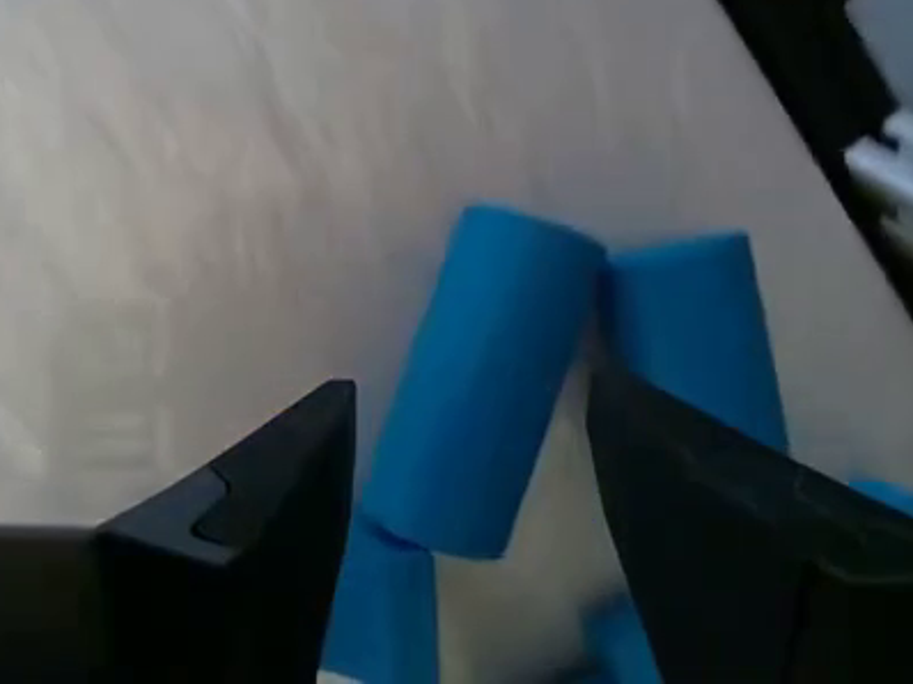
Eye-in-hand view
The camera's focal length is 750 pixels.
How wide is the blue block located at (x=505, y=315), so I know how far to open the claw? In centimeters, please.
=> 2.7 centimeters
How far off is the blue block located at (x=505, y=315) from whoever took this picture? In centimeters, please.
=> 12.9 centimeters
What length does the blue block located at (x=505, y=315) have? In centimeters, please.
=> 6.0 centimeters
